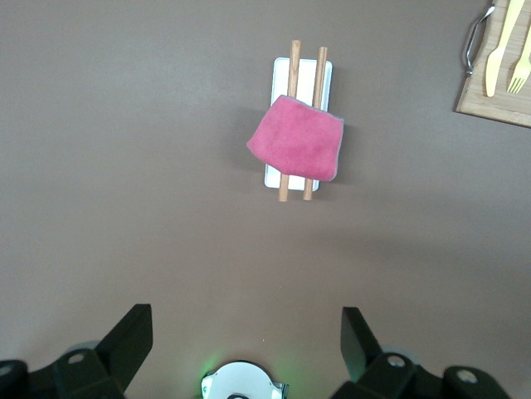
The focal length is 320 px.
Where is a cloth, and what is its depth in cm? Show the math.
Position in the image: (297, 137)
Opposite edges: (259, 123), (338, 157)
Apparent span = √((338 - 259)² + (157 - 123)²) = 86 px
Actual span ≈ 13.7 cm
Distance from the camera = focal length · actual span / apparent span = 320 · 13.7 / 86 = 51.0 cm
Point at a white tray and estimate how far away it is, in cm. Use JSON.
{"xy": [280, 66], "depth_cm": 58.5}
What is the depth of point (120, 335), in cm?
12.0
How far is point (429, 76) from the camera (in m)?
0.586
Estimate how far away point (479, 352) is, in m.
0.699
